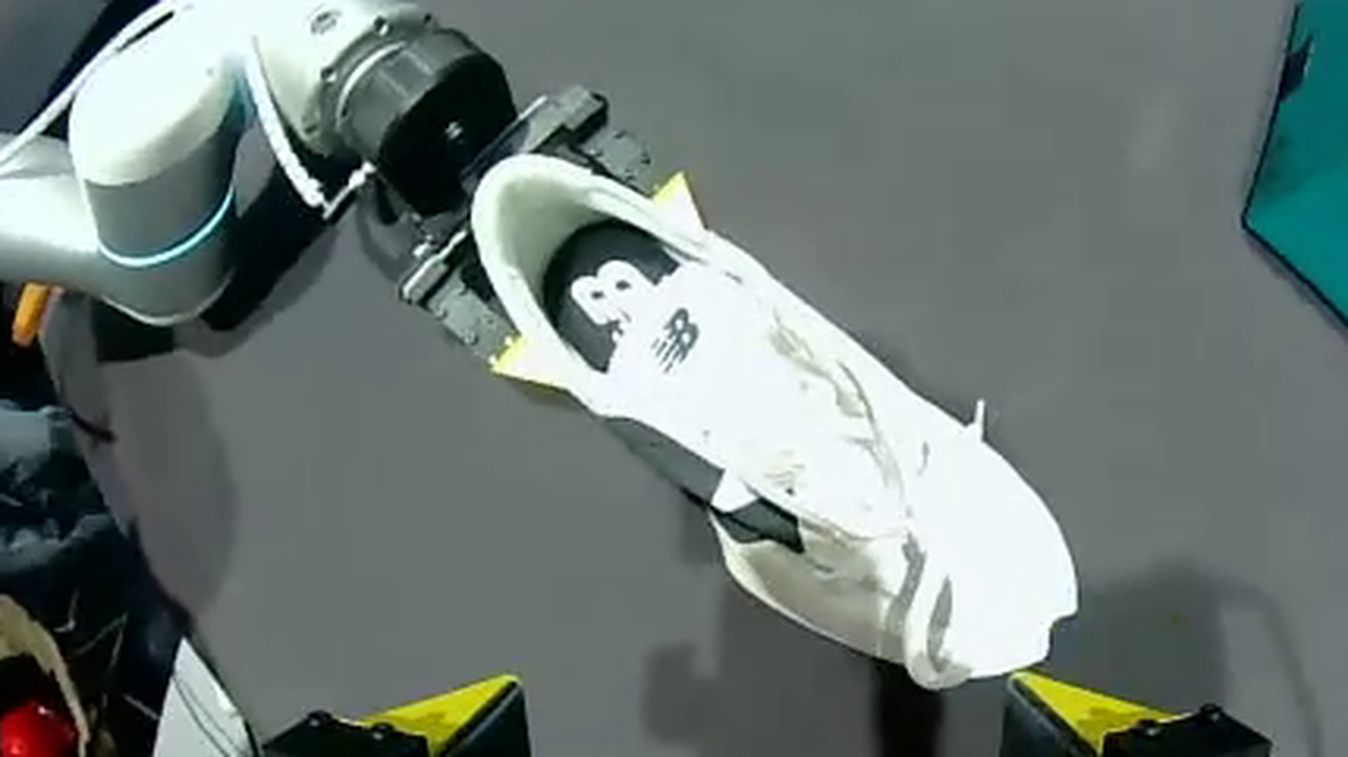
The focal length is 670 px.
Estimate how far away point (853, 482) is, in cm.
22.3
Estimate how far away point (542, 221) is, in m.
0.245
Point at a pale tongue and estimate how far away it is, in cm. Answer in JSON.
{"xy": [699, 369], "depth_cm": 22.3}
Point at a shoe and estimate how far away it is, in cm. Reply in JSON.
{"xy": [865, 513], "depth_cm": 22.2}
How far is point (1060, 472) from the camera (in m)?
0.302
